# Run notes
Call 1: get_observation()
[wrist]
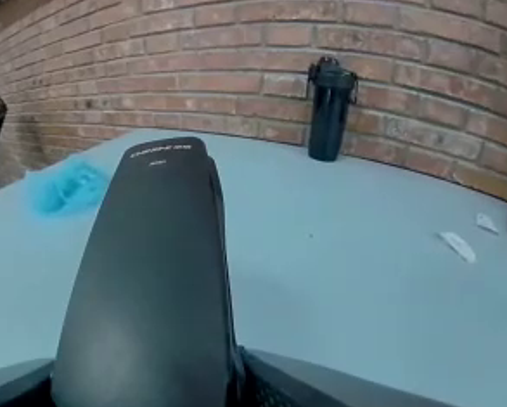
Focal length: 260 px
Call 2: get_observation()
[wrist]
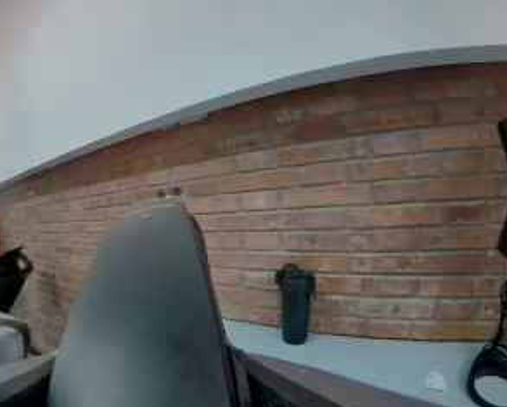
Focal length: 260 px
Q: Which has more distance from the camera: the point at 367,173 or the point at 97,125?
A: The point at 97,125.
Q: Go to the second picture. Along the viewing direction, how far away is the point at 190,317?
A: Roughly 8.3 cm.
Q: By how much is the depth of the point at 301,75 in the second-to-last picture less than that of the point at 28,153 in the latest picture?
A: 37.6 cm.
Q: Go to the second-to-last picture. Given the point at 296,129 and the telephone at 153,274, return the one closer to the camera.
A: The telephone at 153,274.
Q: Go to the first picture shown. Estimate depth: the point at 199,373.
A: Roughly 7.2 cm.
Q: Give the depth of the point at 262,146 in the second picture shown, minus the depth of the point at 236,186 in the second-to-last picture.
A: 30.7 cm.
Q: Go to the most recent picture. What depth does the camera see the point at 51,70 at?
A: Roughly 90.1 cm.
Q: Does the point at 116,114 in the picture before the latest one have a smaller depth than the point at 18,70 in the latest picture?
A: Yes.
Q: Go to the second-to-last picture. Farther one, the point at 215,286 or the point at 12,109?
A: The point at 12,109.
